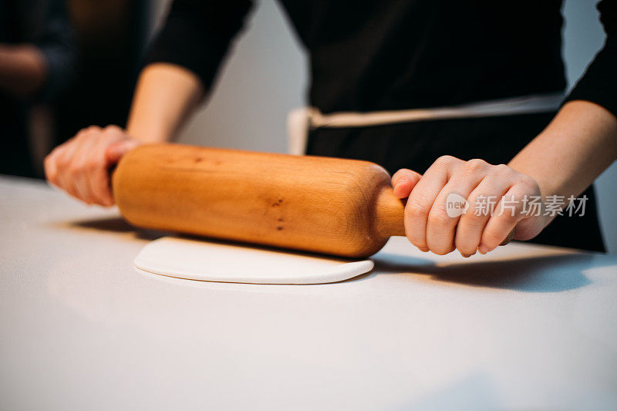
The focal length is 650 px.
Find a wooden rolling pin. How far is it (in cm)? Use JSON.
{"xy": [261, 197], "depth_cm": 45.6}
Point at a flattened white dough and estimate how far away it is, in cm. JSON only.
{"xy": [241, 264], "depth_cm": 43.9}
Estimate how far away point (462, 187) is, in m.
0.395
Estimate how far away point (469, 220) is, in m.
0.392
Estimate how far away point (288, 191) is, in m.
0.449
